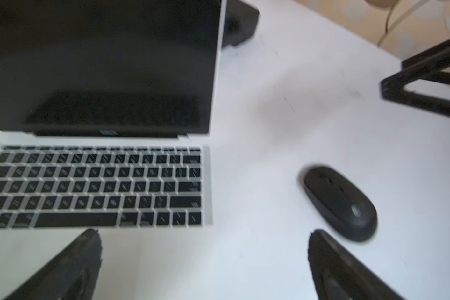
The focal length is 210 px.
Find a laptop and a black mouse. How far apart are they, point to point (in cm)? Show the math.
Laptop: pixel (80, 44), depth ≈ 22.3 cm
Black mouse: pixel (343, 204), depth ≈ 25.8 cm
Gap in the image plane ≈ 34.3 cm
Depth gap = 25.8 − 22.3 = 3.5 cm
Total distance = √(gap in the image plane² + depth gap²) = √(34.3² + 3.5²) = 34.5 cm
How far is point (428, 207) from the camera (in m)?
0.290
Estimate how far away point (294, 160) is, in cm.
32.0
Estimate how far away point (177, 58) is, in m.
0.239
